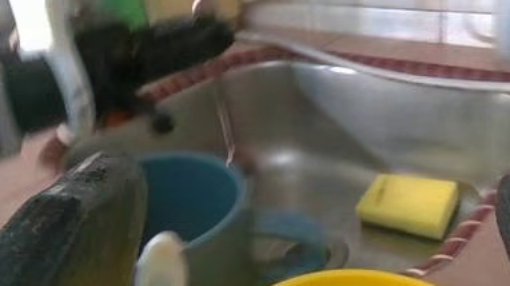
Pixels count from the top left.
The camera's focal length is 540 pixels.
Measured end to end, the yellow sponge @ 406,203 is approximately 0.097 metres.
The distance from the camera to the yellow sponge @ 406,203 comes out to 0.577 metres.
